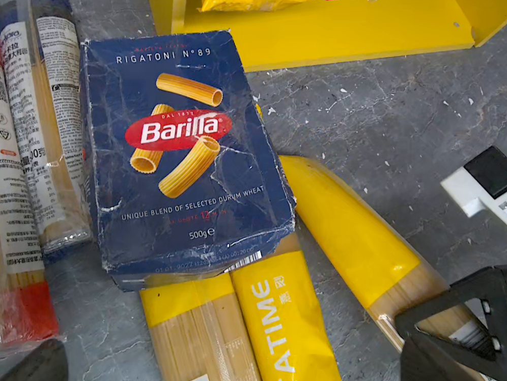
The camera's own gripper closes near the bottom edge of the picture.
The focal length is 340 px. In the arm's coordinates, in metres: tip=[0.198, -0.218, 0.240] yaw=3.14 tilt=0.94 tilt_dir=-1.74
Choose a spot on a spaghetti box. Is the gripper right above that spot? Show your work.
Spaghetti box: pixel (190, 189)
Spot straight below the gripper: (175, 355)
Gap right in the picture ≈ -0.001 m
Gap up in the picture ≈ 0.108 m
Picture right, in the arm's axes = (cos(yaw), sin(yaw)) = (cos(3.14), sin(3.14)) = (-1.000, 0.002)
Picture up, in the arm's axes = (-sin(yaw), cos(yaw)) = (-0.002, -1.000)
Move = gap right × picture right + gap up × picture up = -0.001 × (-1.000, 0.002) + 0.108 × (-0.002, -1.000) = (0.001, -0.108) m
Target = tip + move = (0.198, -0.218) + (0.001, -0.108) = (0.199, -0.326) m
Length of the move = √(0.001² + (-0.108)²) = 0.108 m
Lined up (within 0.02 m)? 0.108 ≥ 0.02, so no
